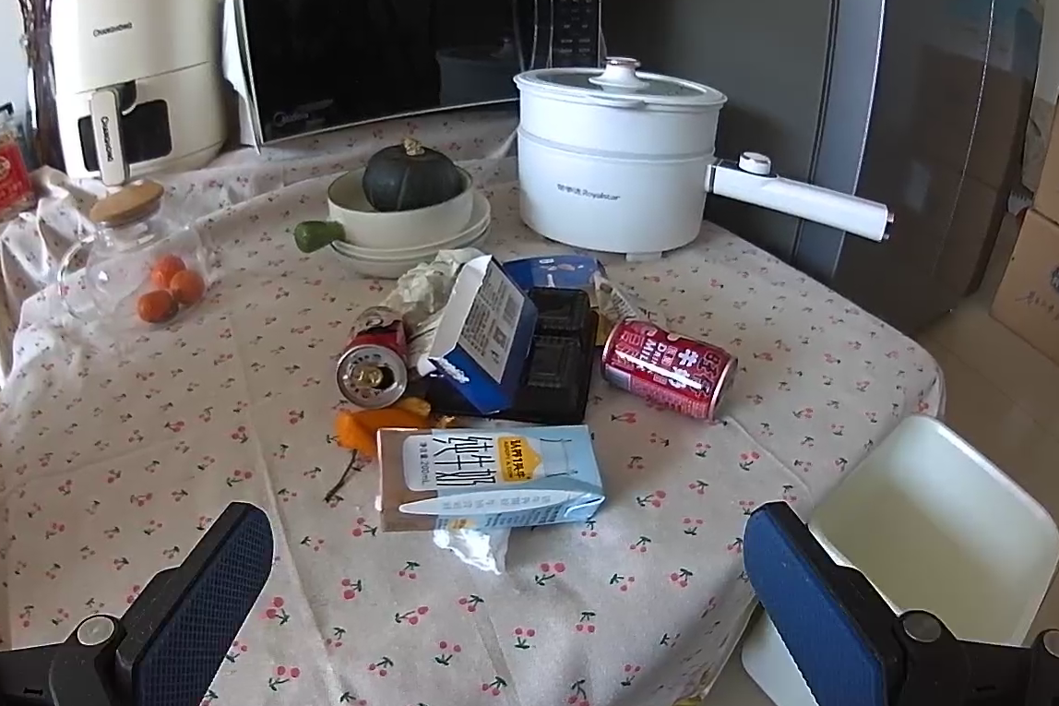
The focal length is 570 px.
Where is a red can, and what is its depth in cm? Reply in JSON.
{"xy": [684, 374], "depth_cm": 36.4}
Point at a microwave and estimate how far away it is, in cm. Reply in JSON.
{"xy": [398, 11], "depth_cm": 56.2}
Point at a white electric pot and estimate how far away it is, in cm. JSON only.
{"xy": [618, 170], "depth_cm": 53.0}
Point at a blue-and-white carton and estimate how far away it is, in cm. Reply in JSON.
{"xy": [484, 332], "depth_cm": 34.5}
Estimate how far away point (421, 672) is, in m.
0.246
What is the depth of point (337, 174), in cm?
65.6
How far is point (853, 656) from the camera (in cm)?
6.4
